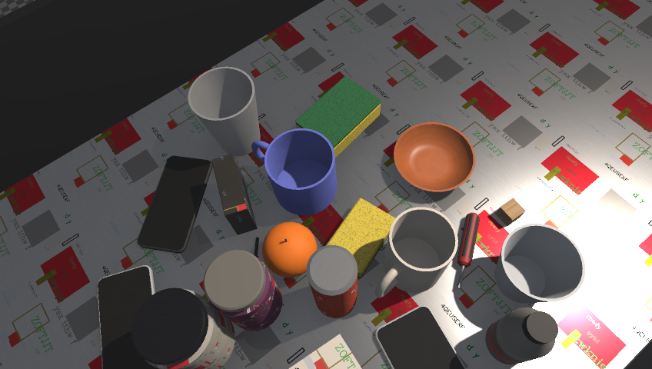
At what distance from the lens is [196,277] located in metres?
0.599

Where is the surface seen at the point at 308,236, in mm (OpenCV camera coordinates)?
(-22, 65, 560)

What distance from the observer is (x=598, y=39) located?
0.745m

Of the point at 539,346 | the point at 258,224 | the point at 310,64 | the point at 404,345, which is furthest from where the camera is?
the point at 310,64

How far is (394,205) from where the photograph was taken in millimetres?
630

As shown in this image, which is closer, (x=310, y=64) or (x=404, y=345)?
(x=404, y=345)

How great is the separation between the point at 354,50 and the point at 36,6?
1.557ft

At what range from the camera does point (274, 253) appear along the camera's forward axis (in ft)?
1.790

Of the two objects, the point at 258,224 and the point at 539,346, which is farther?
the point at 258,224

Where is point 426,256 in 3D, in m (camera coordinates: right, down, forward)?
(0.132, 0.095, 0.591)

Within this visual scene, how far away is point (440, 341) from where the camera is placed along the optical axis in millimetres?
539

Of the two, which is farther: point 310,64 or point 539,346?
point 310,64

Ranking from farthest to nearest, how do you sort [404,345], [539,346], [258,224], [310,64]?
[310,64], [258,224], [404,345], [539,346]

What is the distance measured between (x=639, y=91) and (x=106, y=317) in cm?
83.6

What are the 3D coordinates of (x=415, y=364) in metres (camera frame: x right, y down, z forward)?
(0.106, 0.213, 0.529)

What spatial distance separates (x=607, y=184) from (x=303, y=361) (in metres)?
0.480

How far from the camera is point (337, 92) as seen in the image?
67.8 centimetres

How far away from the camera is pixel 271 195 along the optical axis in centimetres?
64.7

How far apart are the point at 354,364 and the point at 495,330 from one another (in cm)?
16.9

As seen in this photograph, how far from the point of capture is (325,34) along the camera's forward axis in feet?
2.565

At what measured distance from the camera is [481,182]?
0.639 m

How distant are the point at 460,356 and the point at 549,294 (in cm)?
13.1

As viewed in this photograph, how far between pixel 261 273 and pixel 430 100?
1.323ft
